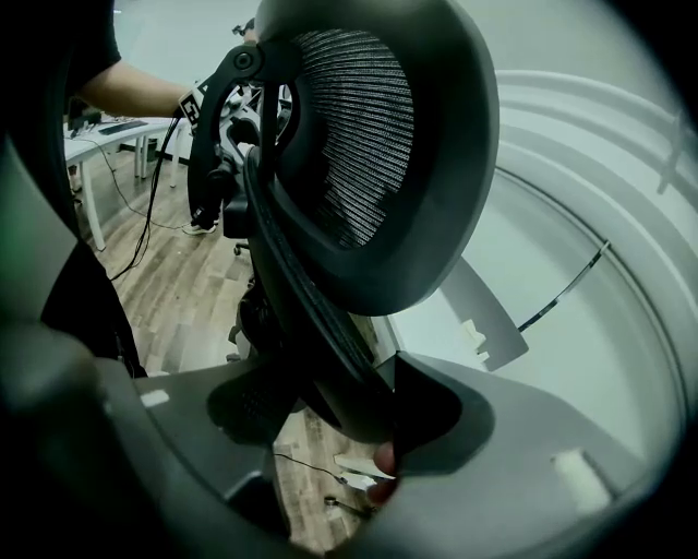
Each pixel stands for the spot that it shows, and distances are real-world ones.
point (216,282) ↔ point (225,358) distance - 55.6 cm
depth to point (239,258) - 124.3 cm
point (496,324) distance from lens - 65.5 cm
